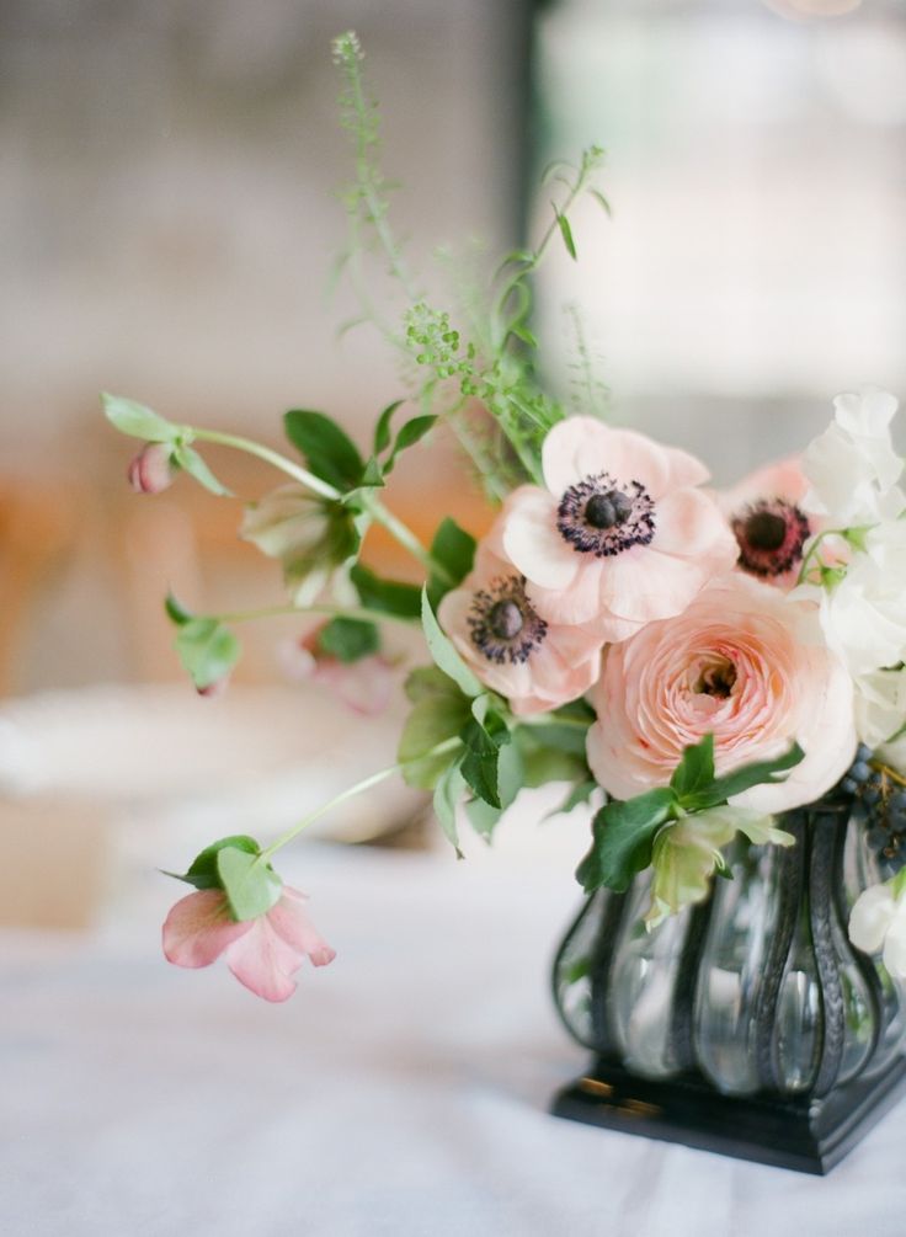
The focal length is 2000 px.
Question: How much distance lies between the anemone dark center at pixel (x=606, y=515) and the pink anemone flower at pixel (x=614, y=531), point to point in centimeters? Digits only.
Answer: 0.5

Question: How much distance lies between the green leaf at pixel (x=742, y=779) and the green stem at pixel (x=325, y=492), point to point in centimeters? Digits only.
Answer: 15.0

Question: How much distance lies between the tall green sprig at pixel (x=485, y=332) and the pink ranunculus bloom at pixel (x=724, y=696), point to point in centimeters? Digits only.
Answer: 12.6

